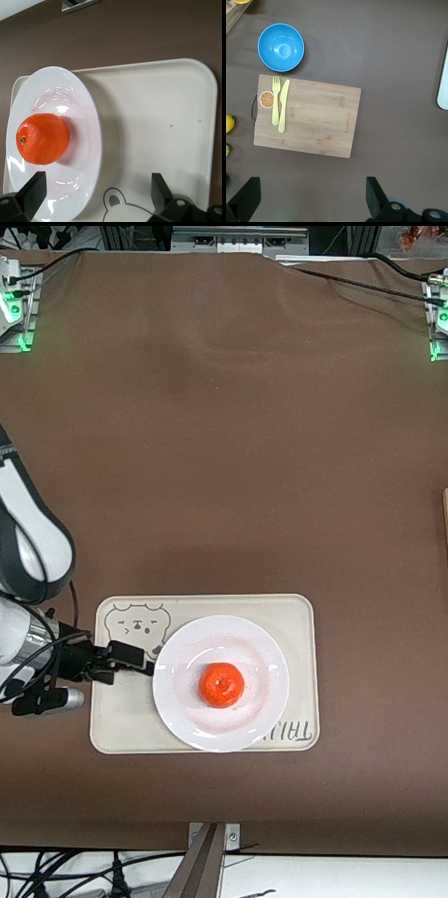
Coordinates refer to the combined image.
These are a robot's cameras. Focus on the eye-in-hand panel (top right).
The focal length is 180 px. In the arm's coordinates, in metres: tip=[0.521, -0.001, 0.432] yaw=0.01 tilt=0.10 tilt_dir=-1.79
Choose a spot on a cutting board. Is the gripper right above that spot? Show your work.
Cutting board: pixel (310, 116)
Going straight down, the gripper lands at: (324, 108)
Error right in the picture ≈ -0.046 m
Error up in the picture ≈ -0.026 m
Picture right, in the arm's axes = (cos(yaw), sin(yaw)) = (cos(0.01), sin(0.01)) = (1.000, 0.010)
Picture up, in the arm's axes = (-sin(yaw), cos(yaw)) = (-0.010, 1.000)
Move = error right × picture right + error up × picture up = -0.046 × (1.000, 0.010) + (-0.026) × (-0.010, 1.000) = (-0.046, -0.026) m
New position = tip + move = (0.521, -0.001) + (-0.046, -0.026) = (0.475, -0.027) m
Distance to move = √((-0.046)² + (-0.026)²) = 0.053 m
Lined up (within 0.02 m)? 0.053 ≥ 0.02, so no
